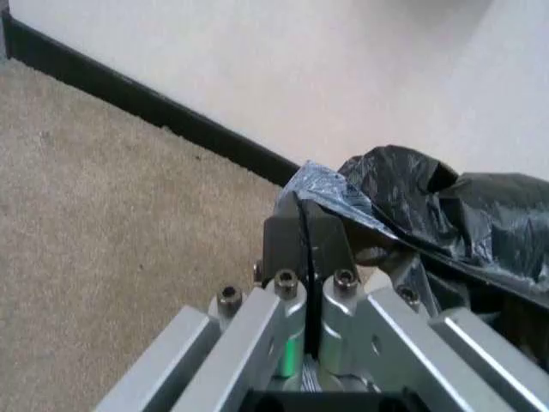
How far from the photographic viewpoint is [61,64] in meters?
0.488

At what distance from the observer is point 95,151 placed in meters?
0.452

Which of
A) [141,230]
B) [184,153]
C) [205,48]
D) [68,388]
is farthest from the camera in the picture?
[184,153]

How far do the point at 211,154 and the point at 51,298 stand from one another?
327 millimetres

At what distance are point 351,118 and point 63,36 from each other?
524 millimetres

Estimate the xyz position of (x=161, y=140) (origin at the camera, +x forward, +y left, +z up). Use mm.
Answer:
(532, 216, 96)

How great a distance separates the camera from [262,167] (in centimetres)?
59.5

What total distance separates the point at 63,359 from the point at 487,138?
728 mm

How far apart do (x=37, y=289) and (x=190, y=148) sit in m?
0.306

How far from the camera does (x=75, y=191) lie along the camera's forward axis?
399 millimetres

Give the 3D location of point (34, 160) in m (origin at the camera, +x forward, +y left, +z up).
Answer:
(0.398, 0.347, 0.051)

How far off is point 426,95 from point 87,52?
613 millimetres

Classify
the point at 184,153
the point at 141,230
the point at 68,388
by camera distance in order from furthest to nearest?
the point at 184,153
the point at 141,230
the point at 68,388

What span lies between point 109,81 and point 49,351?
1.191ft

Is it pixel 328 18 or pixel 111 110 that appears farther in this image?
pixel 111 110

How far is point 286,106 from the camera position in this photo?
531 mm

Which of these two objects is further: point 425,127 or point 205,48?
point 425,127

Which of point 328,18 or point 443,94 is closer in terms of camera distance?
point 328,18

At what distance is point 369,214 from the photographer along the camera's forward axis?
0.136m

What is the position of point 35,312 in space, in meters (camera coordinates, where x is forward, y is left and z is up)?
(0.303, 0.264, -0.087)

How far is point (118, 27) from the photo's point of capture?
46.5 cm

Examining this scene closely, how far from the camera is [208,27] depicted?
0.463 meters

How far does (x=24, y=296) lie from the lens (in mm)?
307
